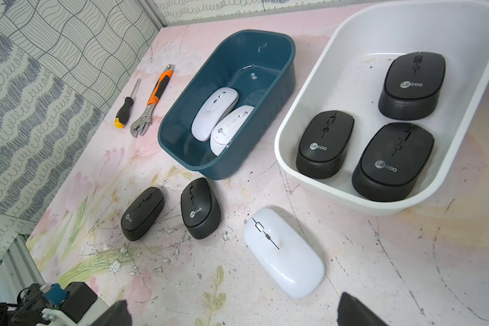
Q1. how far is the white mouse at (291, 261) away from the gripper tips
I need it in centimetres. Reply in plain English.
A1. The fingertips are 17.1 cm from the white mouse at (291, 261).

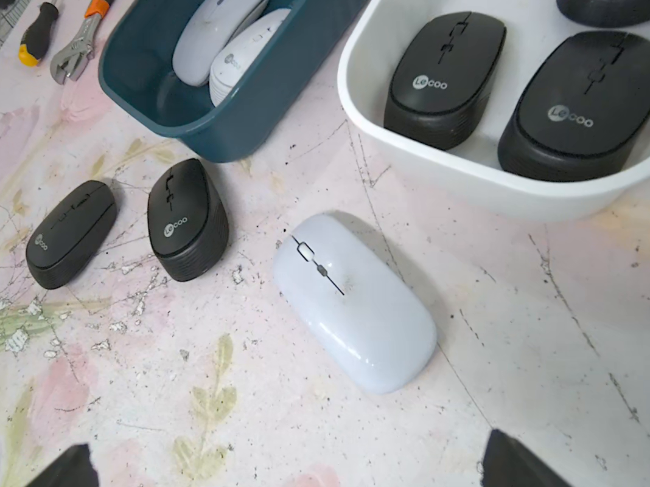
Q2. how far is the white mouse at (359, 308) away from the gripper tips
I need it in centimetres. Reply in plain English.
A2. The fingertips are 13.8 cm from the white mouse at (359, 308).

